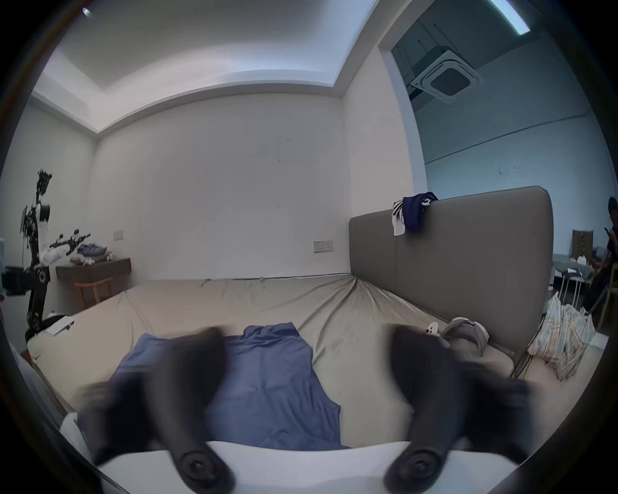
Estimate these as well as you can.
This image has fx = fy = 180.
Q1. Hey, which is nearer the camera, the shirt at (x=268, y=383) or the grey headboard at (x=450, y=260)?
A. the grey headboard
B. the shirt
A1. B

